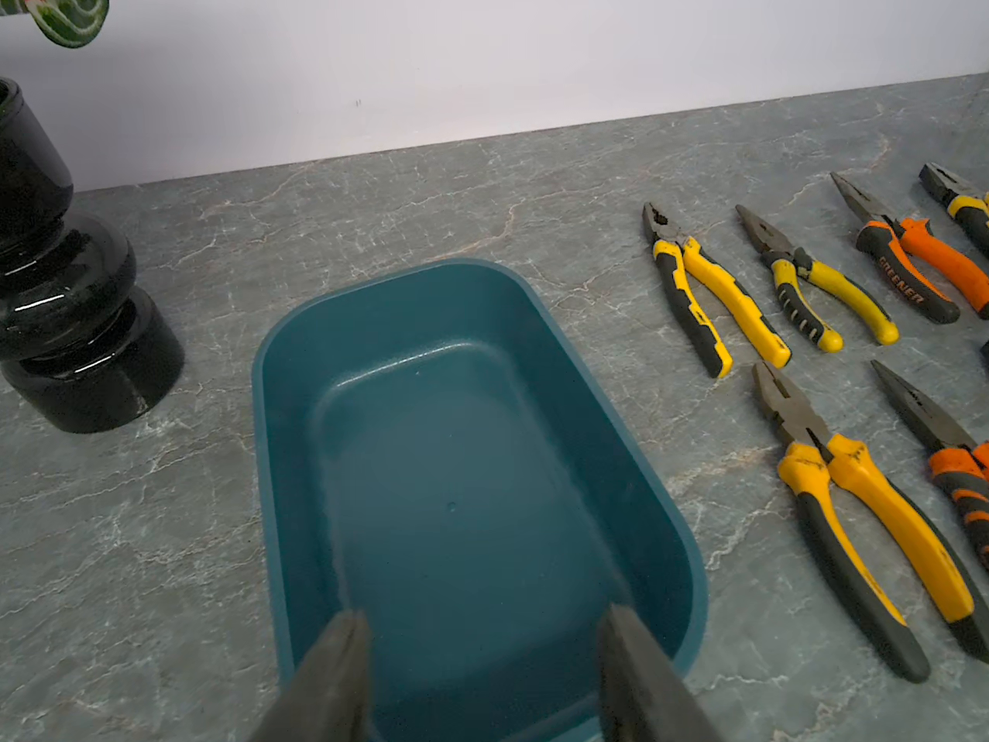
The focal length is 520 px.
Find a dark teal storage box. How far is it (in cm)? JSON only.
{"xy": [469, 498], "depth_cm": 29.6}
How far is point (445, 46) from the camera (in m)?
0.538
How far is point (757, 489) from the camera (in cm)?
29.5
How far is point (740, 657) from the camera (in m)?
0.242
